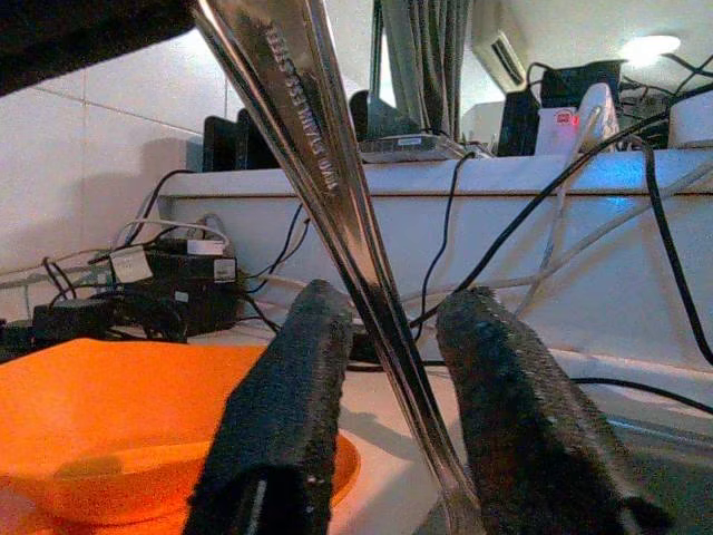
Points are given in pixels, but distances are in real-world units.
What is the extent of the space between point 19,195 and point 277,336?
0.72 m

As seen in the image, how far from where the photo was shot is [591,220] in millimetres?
432

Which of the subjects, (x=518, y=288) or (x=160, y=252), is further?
(x=160, y=252)

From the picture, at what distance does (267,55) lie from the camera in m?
0.08

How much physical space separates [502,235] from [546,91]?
0.685ft

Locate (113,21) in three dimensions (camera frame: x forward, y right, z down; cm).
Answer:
(7.9, -4.3, -4.3)

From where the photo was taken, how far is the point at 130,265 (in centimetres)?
59.9

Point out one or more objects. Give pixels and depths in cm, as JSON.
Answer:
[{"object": "long shiny steel utensil handle", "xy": [334, 190], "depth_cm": 8.1}]

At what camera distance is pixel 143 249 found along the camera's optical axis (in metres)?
0.62

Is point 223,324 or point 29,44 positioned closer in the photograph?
point 29,44

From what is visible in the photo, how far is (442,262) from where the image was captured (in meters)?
0.51

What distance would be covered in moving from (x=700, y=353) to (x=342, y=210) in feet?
1.49

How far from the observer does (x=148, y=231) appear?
0.78m

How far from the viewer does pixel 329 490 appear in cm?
6.3

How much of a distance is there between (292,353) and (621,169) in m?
0.43

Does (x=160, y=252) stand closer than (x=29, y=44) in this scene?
No

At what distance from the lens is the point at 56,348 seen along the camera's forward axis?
302 millimetres

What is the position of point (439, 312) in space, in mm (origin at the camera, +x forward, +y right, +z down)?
(109, 20, 12)
